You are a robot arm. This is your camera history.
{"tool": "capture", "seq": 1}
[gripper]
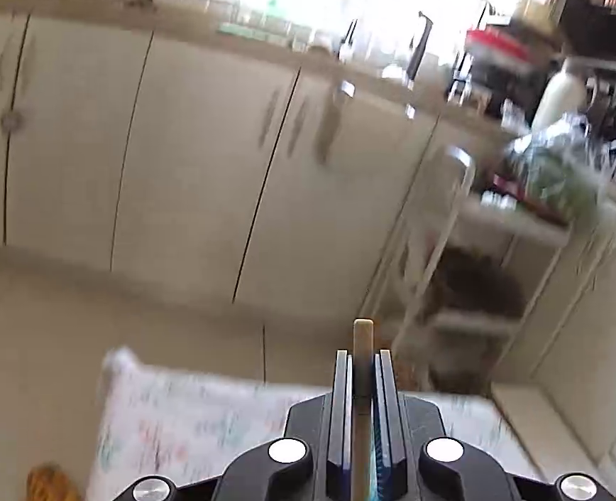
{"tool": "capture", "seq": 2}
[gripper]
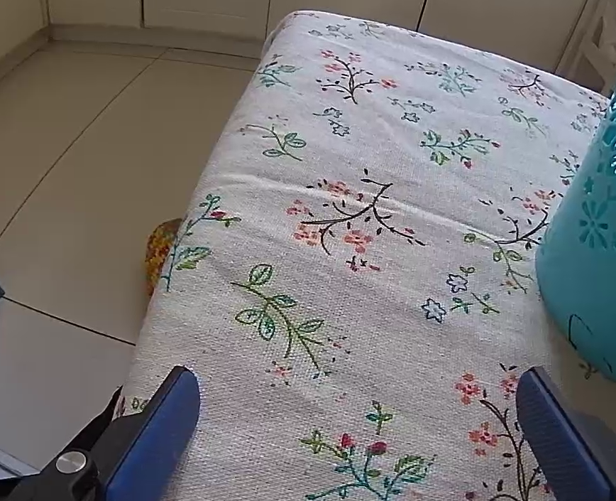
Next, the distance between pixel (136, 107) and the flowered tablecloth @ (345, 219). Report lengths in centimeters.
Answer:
91.6
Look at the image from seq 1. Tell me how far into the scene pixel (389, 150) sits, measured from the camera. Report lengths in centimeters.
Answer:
95.3
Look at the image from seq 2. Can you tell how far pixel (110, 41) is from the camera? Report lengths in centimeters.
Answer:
110.6
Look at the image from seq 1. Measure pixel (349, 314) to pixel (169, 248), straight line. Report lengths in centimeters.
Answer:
55.6
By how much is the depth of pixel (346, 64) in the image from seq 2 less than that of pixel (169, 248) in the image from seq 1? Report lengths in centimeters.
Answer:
89.1
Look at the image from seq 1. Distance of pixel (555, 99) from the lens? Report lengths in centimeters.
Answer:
106.6
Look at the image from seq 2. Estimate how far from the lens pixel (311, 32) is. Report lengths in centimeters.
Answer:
28.2
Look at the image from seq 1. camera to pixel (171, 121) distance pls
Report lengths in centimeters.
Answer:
99.7
